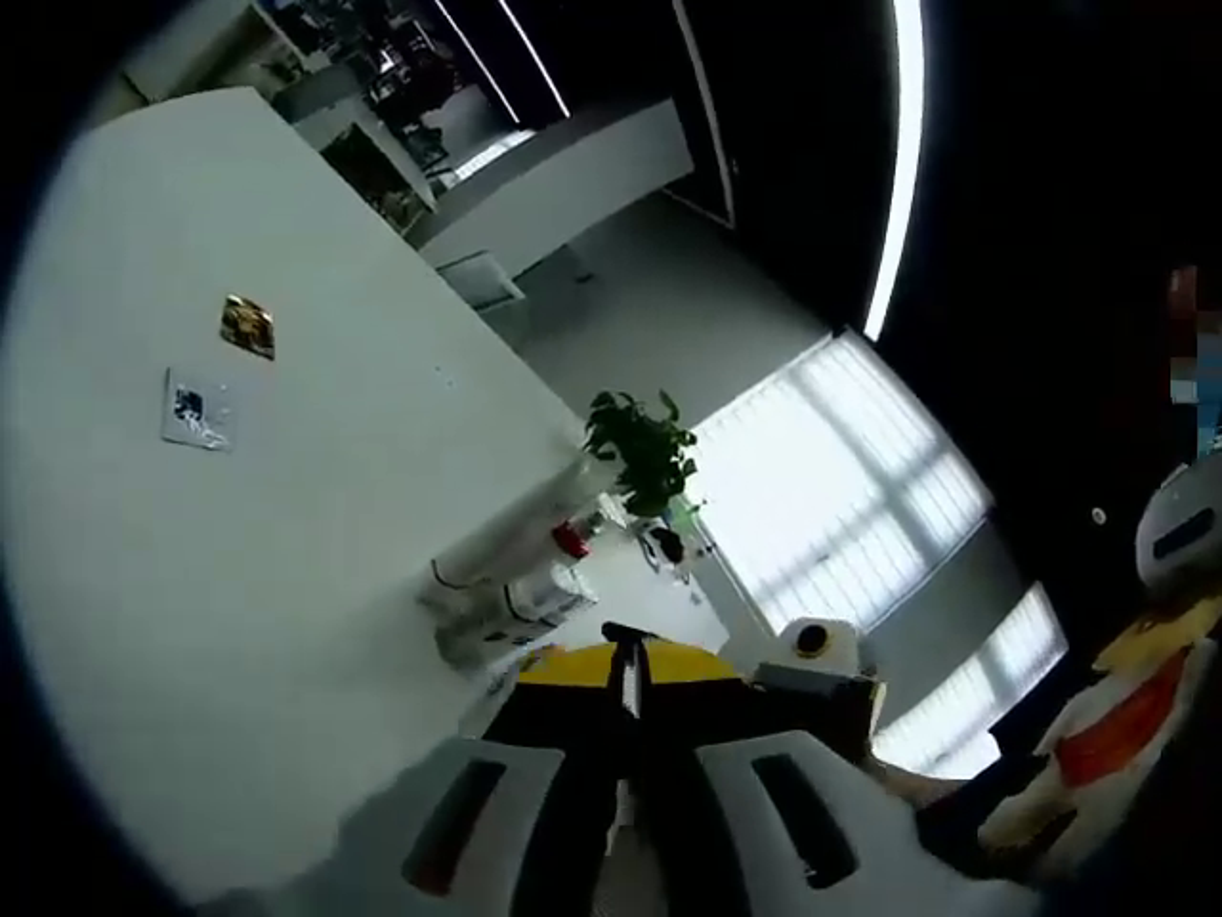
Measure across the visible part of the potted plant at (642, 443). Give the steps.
Actual size ~ 36.0 cm
Endpoints: (605, 391), (678, 494)
Apparent size = sqrt((678 - 605)**2 + (494 - 391)**2) = 126 px
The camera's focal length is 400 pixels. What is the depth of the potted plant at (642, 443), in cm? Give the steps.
Distance from the camera = focal length * actual size / apparent size = 400 * 36.0 / 126 = 114.3 cm
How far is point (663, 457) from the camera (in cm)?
110.4
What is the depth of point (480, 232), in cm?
243.8
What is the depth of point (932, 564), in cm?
196.2
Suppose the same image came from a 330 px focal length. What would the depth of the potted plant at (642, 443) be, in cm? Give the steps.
Distance from the camera = focal length * actual size / apparent size = 330 * 36.0 / 126 = 94.3 cm
